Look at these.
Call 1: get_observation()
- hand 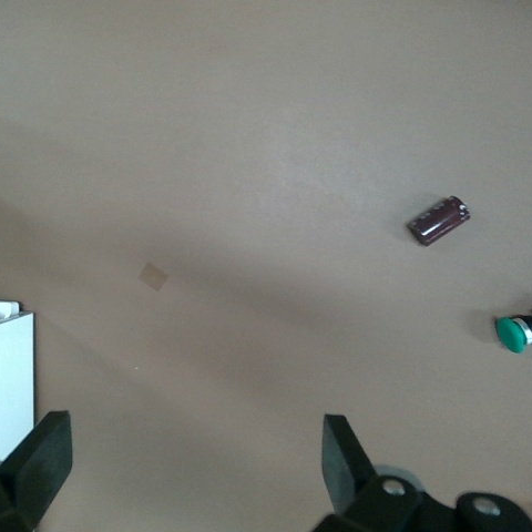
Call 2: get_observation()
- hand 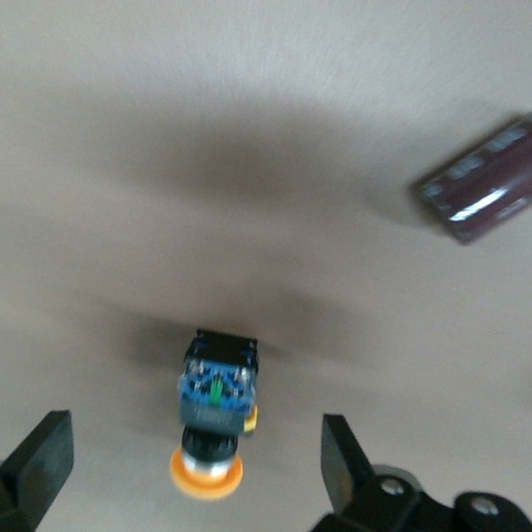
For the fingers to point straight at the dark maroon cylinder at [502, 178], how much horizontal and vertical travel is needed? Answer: 113 millimetres to the right / 93 millimetres up
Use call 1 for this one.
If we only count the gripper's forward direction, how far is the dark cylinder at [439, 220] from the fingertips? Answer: ~278 millimetres
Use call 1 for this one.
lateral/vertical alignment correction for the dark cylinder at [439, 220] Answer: 227 millimetres to the right / 76 millimetres up
